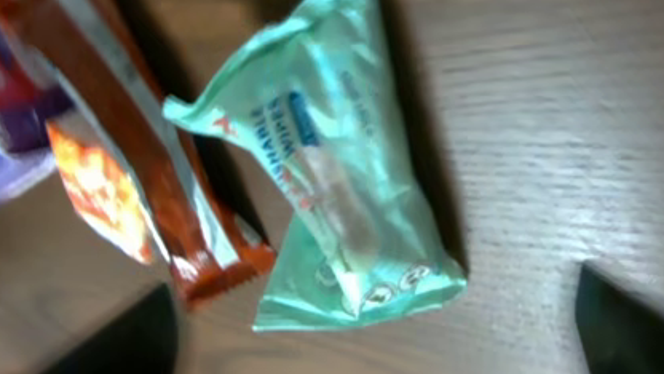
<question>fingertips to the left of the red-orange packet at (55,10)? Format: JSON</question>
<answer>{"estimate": false}</answer>
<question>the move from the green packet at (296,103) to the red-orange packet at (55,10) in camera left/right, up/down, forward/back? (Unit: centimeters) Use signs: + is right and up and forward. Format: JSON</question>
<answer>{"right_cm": -10.5, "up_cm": 4.0, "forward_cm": 5.2}</answer>
